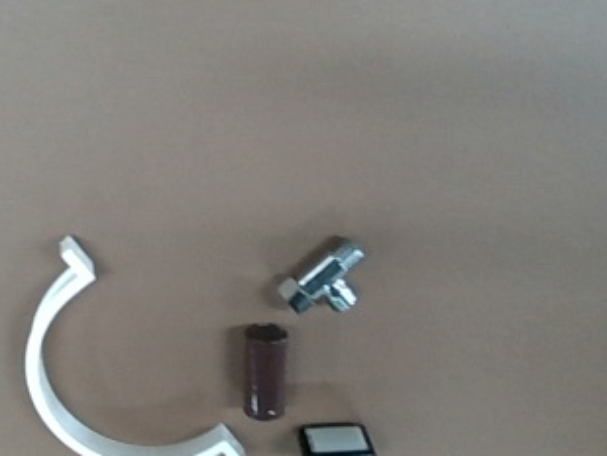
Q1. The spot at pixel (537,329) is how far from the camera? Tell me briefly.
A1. Around 570 mm.

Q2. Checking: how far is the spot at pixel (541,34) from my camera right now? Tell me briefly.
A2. Somewhere near 505 mm.

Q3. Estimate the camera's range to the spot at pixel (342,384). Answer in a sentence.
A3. I'd estimate 551 mm.

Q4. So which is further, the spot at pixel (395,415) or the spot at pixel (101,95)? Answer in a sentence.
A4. The spot at pixel (395,415) is the farther one.

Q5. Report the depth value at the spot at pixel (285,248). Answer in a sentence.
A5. The camera is 511 mm from the spot at pixel (285,248).

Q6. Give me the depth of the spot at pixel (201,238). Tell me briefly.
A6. 497 mm or so.

